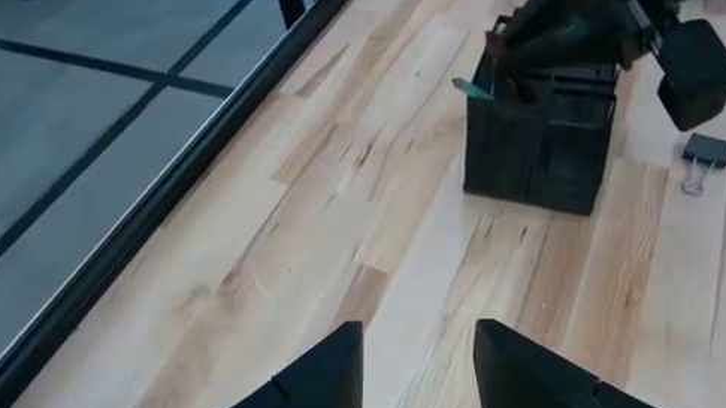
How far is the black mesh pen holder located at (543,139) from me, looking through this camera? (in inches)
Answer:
13.7
